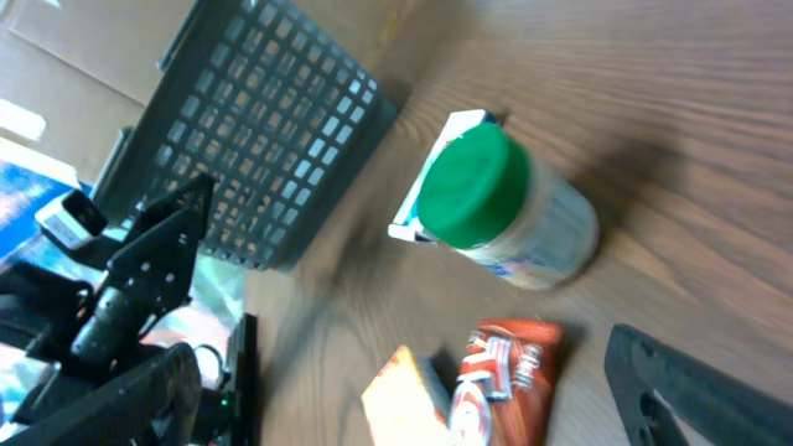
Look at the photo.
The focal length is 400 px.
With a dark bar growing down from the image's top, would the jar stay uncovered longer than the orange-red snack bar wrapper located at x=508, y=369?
No.

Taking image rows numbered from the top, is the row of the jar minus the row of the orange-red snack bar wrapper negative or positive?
Negative.

